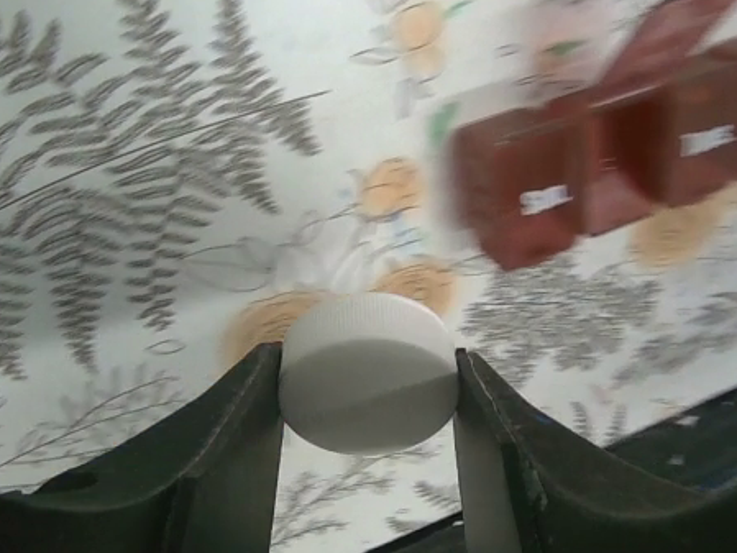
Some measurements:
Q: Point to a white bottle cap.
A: 366,374
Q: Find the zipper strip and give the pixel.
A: No zipper strip in this image
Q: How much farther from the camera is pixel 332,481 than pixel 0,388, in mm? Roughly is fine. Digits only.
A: 63
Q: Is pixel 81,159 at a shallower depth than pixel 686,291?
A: Yes
